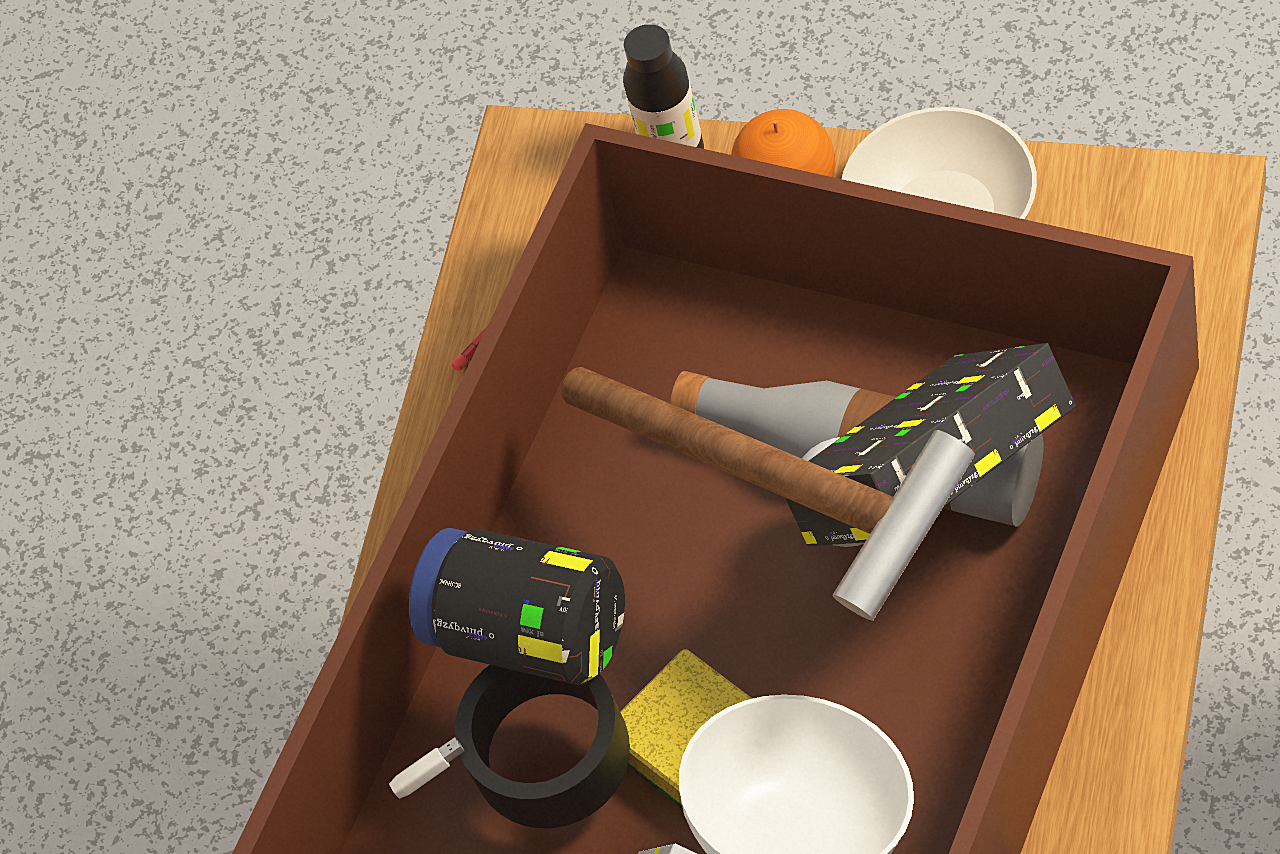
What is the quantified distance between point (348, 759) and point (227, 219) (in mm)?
1267

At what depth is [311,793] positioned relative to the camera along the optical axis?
2.139m

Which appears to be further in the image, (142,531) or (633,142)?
(142,531)

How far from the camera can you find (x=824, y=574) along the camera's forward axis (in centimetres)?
225.6

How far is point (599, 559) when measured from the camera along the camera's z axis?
83.14 inches

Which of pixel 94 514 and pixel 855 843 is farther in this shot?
pixel 94 514

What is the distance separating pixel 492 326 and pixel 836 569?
0.260 m

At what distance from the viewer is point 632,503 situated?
2307 mm

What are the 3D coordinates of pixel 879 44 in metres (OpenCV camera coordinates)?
(0.220, -0.351, 3.360)

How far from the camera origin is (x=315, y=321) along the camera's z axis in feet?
10.785

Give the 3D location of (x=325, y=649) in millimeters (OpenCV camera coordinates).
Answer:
(-266, 188, 3095)

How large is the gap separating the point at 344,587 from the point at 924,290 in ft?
3.079

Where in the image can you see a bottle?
(659, 88)

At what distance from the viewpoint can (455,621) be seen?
211.5cm

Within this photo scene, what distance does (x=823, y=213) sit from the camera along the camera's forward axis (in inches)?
90.32

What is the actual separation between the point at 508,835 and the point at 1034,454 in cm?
39.5

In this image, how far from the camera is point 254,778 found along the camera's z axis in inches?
119.55
